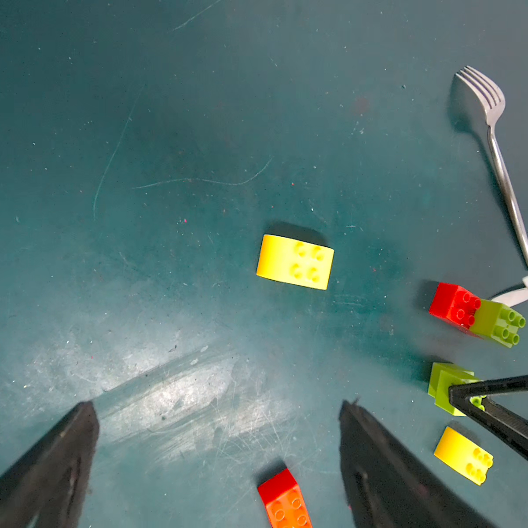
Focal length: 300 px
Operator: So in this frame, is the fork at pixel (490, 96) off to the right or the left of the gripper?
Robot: Right.
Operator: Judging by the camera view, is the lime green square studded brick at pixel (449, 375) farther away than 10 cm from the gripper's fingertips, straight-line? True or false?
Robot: True.
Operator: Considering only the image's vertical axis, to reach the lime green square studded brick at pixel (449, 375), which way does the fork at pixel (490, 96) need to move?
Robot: Down.
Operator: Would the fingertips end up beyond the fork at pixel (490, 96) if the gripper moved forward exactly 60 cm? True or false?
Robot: True.
